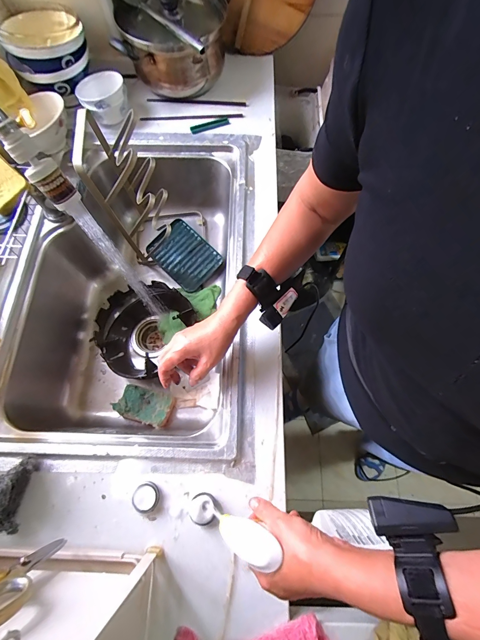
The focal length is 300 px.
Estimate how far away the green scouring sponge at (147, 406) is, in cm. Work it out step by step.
Edge pixels: (112, 403), (168, 420)
Physical size ≈ 13.0 cm
Apparent size = √((168 − 112)² + (420 − 403)²) = 59 px
Depth = focal length × physical size ÷ apparent size = 300 × 13.0 ÷ 59 = 66.1 cm
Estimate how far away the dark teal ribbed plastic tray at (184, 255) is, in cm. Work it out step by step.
Edge pixels: (160, 231), (210, 279)
Physical size ≈ 18.3 cm
Apparent size = √((210 − 160)² + (279 − 231)²) = 69 px
Depth = focal length × physical size ÷ apparent size = 300 × 18.3 ÷ 69 = 79.6 cm
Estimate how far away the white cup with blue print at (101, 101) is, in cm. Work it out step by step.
Edge pixels: (104, 70), (104, 125)
Physical size ≈ 12.7 cm
Apparent size = 125 − 70 = 55 px
Depth = focal length × physical size ÷ apparent size = 300 × 12.7 ÷ 55 = 69.3 cm
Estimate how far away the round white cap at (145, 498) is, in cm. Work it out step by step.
Edge pixels: (145, 481), (145, 515)
Physical size ≈ 5.0 cm
Apparent size = 515 − 481 = 34 px
Depth = focal length × physical size ÷ apparent size = 300 × 5.0 ÷ 34 = 44.1 cm
